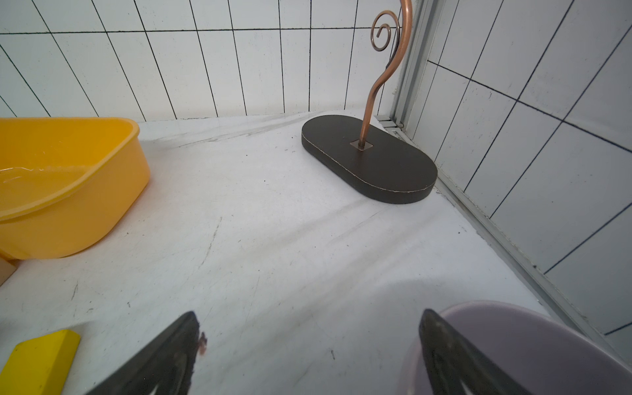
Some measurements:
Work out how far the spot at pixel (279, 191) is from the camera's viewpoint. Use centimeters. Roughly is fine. 28
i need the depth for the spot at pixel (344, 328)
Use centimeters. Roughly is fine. 17
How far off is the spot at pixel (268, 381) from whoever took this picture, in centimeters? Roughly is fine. 14
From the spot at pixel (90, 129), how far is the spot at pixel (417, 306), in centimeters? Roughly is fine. 41
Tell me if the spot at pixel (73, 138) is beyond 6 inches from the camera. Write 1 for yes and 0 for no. 1
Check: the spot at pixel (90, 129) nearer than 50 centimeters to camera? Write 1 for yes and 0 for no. 1
